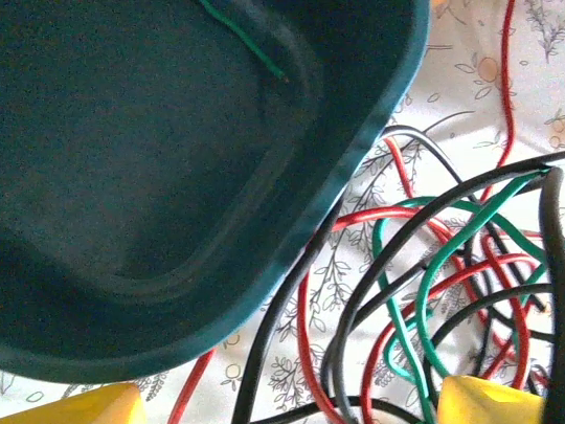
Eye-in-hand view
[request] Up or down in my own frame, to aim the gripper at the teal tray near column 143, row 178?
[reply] It's up in the gripper's frame.
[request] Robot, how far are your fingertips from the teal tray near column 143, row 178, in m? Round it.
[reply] Something like 0.10 m.
